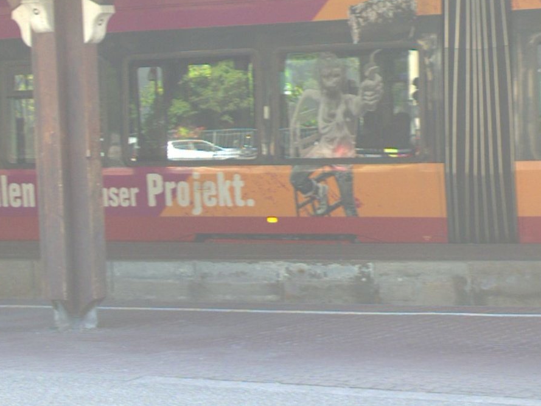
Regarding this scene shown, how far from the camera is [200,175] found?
23766mm

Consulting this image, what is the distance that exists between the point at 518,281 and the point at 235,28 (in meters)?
5.59

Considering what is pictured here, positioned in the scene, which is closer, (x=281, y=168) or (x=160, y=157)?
(x=281, y=168)

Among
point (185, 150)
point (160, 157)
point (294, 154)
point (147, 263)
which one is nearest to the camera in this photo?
point (147, 263)

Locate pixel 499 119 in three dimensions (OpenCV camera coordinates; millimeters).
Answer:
(2384, -872, 21703)

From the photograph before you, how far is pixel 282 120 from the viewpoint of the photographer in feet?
75.2

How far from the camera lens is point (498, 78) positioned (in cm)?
2174

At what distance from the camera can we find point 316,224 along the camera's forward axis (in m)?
23.0

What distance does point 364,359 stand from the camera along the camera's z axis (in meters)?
12.9

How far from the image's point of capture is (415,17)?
873 inches

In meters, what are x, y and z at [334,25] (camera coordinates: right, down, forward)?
(0.69, -1.93, 22.73)

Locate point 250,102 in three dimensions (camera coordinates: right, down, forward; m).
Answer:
(-0.25, -1.25, 26.18)

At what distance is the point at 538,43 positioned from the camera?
842 inches

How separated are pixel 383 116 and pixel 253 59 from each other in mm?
1755

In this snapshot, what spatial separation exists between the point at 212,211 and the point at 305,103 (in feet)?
5.61

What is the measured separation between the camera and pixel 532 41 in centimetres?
2155

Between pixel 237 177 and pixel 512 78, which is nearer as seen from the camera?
pixel 512 78

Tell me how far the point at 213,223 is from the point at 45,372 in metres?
11.0

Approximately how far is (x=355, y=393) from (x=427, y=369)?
44.5 inches

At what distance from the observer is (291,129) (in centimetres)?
2305

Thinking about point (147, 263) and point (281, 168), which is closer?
point (147, 263)

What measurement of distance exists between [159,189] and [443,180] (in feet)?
12.2

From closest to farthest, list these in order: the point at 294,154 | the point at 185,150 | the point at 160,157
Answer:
the point at 294,154, the point at 160,157, the point at 185,150
